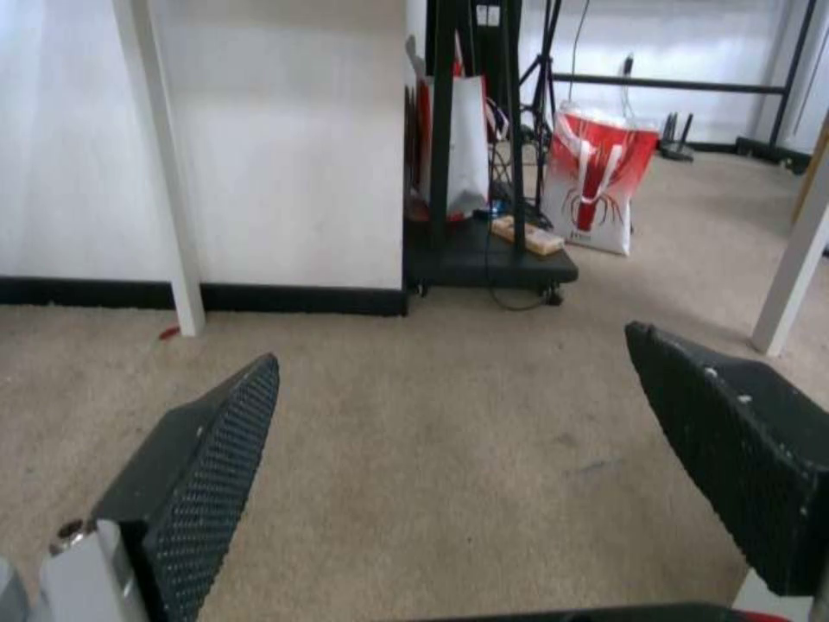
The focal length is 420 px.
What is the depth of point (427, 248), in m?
1.014
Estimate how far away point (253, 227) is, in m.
0.843
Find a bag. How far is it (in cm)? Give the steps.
Pixel: (600, 152)
Opposite edges: (547, 167), (634, 189)
Apparent size = √((634 − 547)² + (189 − 167)²) = 90 px
Actual size ≈ 24.9 cm
Depth = focal length × actual size ÷ apparent size = 420 × 24.9 ÷ 90 = 116.2 cm
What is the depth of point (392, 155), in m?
0.807
